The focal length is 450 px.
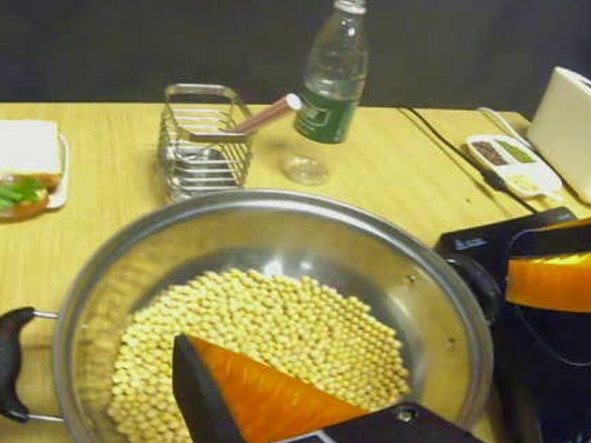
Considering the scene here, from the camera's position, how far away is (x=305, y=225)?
1.162ft

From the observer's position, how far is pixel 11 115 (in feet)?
1.480

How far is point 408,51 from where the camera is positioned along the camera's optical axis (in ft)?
2.487

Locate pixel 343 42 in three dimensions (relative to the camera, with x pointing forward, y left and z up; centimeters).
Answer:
(41.5, -6.1, 19.2)

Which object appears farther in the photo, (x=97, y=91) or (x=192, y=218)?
(x=97, y=91)

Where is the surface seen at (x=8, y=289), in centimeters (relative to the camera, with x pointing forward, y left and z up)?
(27.8, 20.5, -6.7)

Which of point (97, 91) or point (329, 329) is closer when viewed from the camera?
point (329, 329)

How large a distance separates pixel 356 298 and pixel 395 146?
33.4cm

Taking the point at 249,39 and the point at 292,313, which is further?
the point at 249,39

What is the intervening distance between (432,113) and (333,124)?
384mm

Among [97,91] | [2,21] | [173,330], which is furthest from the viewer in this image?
[97,91]

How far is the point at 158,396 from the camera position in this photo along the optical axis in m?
0.251

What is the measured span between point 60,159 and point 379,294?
1.030ft

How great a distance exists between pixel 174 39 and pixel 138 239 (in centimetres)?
45.6

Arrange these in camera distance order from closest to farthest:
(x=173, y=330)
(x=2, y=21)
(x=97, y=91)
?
(x=173, y=330) < (x=2, y=21) < (x=97, y=91)

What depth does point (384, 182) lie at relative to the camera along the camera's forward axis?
1.778ft

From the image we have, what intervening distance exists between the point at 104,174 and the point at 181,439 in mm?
311

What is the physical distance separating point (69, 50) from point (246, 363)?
60.6 cm

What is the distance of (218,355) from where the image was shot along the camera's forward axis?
14.4 cm

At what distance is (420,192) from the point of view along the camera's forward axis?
548 mm

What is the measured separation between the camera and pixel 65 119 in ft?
1.573

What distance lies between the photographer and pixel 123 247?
0.863 ft

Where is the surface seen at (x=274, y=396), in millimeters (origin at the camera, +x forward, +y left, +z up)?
(122, 0, -57)
